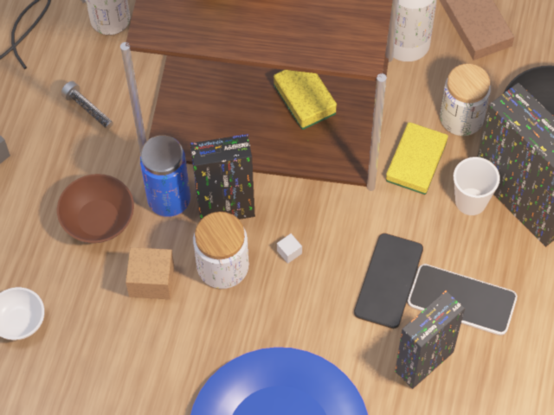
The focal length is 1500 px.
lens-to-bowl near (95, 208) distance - 2.33 m
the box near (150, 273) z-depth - 2.22 m
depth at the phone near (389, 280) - 2.26 m
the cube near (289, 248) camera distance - 2.27 m
